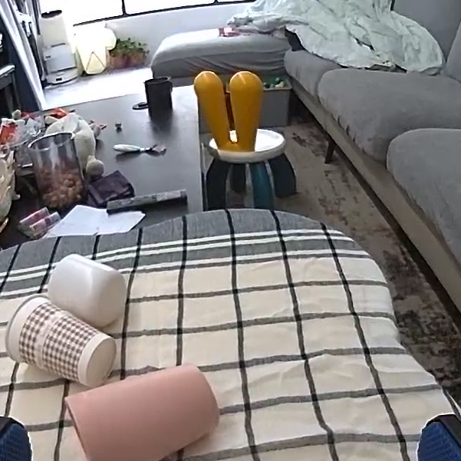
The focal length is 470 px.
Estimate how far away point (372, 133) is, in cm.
123.9
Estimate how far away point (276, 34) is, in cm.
233.5
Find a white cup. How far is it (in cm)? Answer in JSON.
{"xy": [83, 286], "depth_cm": 46.2}
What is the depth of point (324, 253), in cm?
55.7
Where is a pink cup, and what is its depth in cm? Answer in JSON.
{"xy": [133, 421], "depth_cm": 32.1}
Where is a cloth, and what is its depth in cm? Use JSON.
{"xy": [347, 23], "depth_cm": 198.7}
